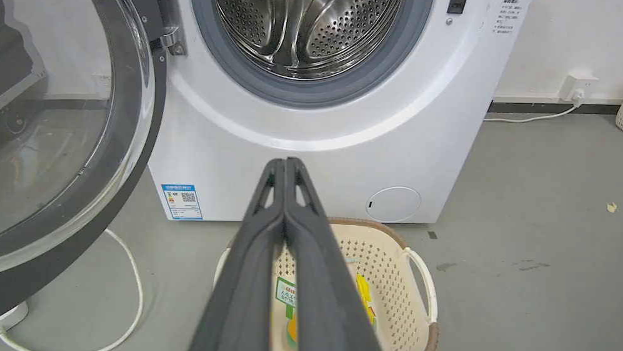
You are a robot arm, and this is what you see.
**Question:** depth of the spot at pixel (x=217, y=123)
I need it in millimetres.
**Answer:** About 511 mm.

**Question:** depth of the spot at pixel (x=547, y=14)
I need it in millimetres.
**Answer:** About 908 mm.

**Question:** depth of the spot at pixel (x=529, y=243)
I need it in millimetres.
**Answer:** About 717 mm.

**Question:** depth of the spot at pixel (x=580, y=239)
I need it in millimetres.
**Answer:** About 726 mm.

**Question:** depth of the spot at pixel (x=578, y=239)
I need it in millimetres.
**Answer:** About 728 mm.

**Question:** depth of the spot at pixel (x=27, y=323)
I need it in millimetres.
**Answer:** About 526 mm.

